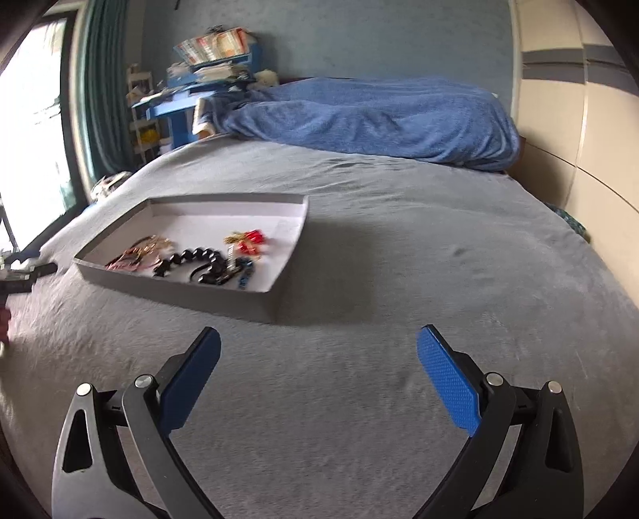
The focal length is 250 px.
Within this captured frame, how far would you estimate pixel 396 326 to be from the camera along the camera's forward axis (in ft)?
0.629

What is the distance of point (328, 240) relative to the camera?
30.1cm

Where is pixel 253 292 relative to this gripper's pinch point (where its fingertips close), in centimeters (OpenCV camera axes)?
(-4.7, -1.4, 4.7)

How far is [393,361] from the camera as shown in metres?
0.165

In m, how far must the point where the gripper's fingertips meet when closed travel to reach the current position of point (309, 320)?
0.071

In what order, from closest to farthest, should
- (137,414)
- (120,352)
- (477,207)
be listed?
(137,414) < (120,352) < (477,207)

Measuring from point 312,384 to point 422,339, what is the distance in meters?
0.084

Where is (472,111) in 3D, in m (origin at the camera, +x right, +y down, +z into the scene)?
(0.579, -0.558, 0.647)

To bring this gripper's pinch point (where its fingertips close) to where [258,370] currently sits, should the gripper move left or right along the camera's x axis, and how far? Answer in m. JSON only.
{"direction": "left", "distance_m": 0.042}

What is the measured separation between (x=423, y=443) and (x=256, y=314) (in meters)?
0.156

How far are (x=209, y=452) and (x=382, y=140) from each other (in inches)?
37.05

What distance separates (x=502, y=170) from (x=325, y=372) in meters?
1.041

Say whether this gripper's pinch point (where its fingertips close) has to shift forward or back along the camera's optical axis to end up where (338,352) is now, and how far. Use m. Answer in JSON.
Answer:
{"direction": "forward", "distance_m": 0.044}

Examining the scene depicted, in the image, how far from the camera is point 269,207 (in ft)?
1.106

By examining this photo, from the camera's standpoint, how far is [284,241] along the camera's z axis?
289mm

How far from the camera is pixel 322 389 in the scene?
0.148 metres

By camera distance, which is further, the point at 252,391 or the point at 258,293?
the point at 258,293

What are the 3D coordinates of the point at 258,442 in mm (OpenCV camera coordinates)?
(-34, 108, 114)

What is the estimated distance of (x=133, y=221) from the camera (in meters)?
0.316

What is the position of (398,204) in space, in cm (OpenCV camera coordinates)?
(14.4, -10.1, 40.7)

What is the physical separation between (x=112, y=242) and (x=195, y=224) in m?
0.141

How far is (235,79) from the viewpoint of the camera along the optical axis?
1.028 meters

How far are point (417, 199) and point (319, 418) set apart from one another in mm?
415

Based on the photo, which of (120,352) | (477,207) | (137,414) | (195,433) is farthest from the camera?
(477,207)

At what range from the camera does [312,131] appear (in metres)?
0.858

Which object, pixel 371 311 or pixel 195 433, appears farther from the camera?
pixel 371 311
